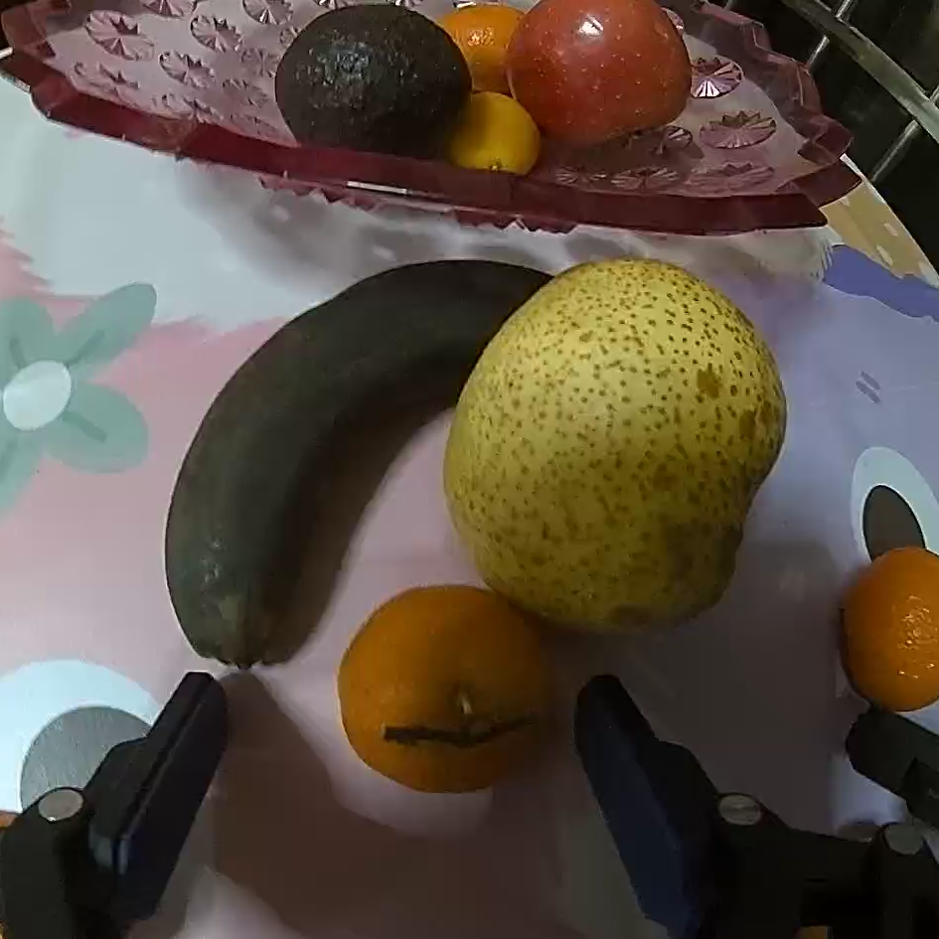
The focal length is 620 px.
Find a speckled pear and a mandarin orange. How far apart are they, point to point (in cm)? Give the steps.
Speckled pear: pixel (616, 442), depth ≈ 8.4 cm
Mandarin orange: pixel (442, 691), depth ≈ 9.6 cm
Difference across the image ≈ 4.5 cm
Depth difference = 9.6 - 8.4 = 1.2 cm
Distance = √(difference across the image² + depth difference²) = √(4.5² + 1.2²) = 4.7 cm
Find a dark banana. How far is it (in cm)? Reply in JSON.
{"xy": [298, 462], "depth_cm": 11.7}
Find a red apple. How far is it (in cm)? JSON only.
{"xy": [596, 70], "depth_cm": 13.4}
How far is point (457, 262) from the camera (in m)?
0.134
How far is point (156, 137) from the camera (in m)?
0.085
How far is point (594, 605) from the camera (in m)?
0.097
